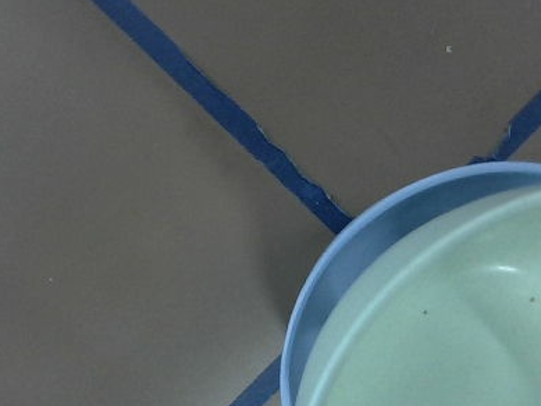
Pixel (x=209, y=394) appears at a camera distance of 262 millimeters.
The estimated distance from pixel (x=422, y=234) to pixel (x=209, y=394) is 130 millimeters.
Of pixel (x=422, y=234) and pixel (x=77, y=317), the one with the larger depth is pixel (x=77, y=317).
Relative to the camera, pixel (x=32, y=349) sits at a depth of 256 millimeters.
The z-distance from the camera to pixel (x=107, y=198) is 249 millimeters.
